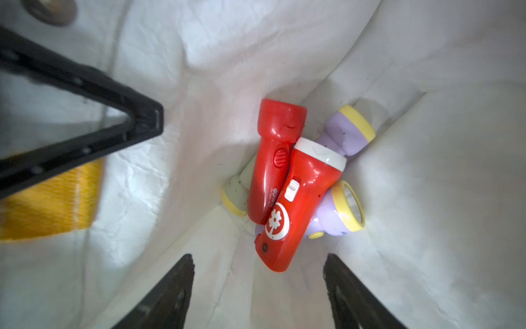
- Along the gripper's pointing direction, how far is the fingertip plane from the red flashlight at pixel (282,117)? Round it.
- The red flashlight at pixel (282,117) is 9 cm ahead.
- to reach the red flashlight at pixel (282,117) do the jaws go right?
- Yep.
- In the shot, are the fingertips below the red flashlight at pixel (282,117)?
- Yep.
